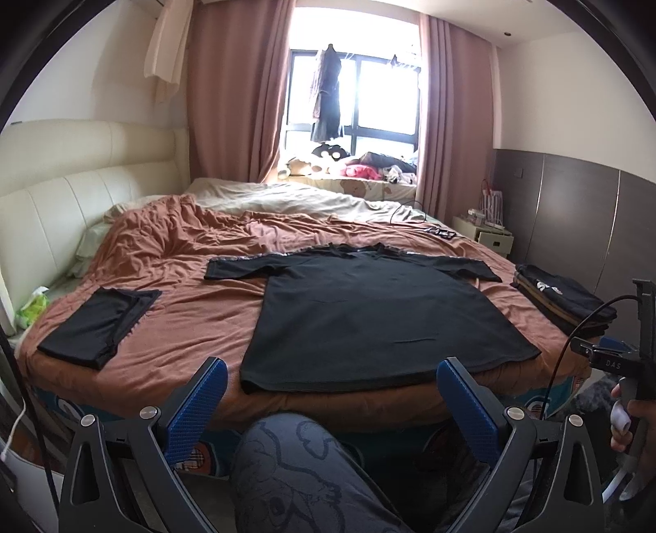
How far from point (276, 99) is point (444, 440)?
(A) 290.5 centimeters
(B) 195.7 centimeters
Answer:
B
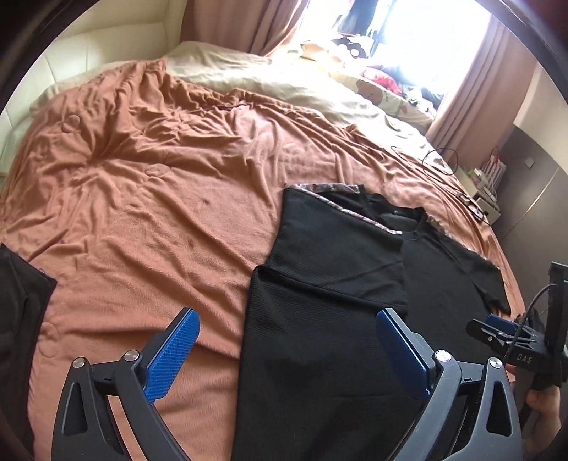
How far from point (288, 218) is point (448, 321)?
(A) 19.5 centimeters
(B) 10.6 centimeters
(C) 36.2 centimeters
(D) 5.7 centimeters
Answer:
C
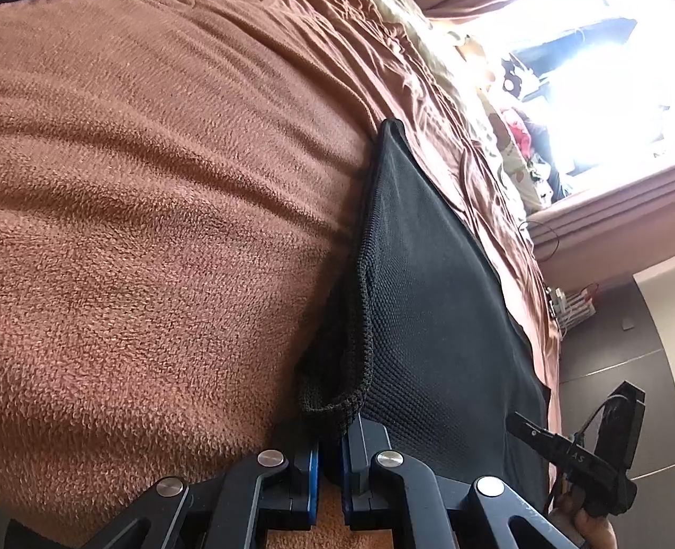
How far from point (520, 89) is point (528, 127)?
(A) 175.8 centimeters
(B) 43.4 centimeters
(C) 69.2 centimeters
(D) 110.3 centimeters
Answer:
B
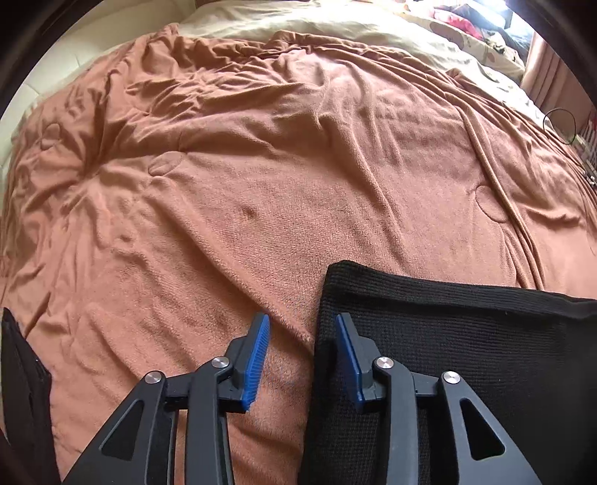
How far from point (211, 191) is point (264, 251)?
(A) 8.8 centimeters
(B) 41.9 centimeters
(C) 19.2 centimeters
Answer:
A
